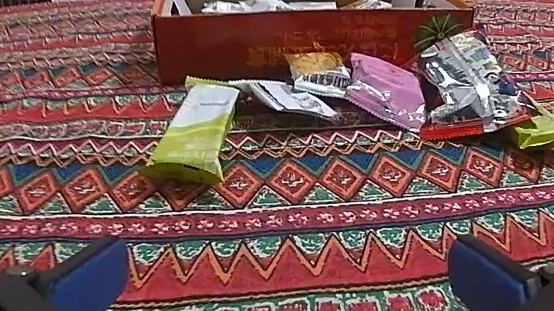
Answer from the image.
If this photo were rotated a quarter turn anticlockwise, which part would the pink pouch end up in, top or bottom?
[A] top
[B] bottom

[A] top

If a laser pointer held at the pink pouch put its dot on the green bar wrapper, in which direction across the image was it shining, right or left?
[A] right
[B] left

[B] left

